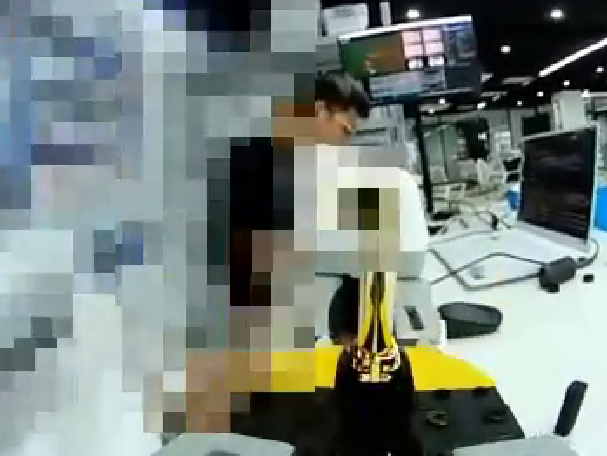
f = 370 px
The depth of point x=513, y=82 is four hundred twenty-four centimetres.
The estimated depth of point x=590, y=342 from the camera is thirty-one centimetres.
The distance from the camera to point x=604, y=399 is twenty-two centimetres.
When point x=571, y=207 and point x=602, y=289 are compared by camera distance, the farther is point x=571, y=207.
